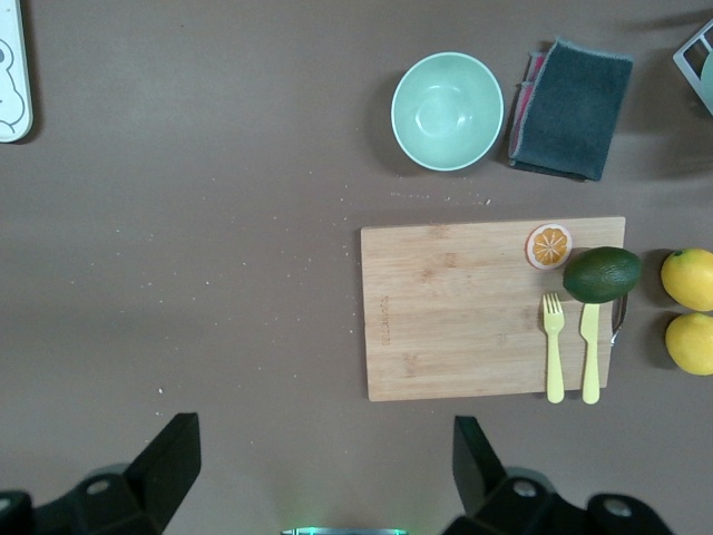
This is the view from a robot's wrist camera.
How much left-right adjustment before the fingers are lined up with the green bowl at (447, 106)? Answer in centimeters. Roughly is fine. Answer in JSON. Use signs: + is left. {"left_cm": -12}
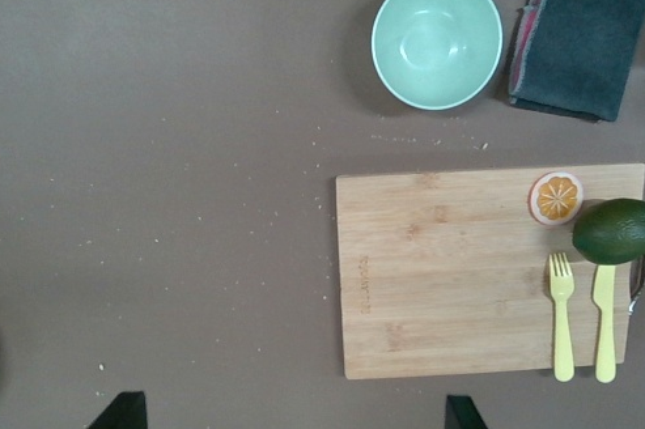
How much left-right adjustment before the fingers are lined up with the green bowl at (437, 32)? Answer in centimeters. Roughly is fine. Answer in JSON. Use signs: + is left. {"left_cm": -12}
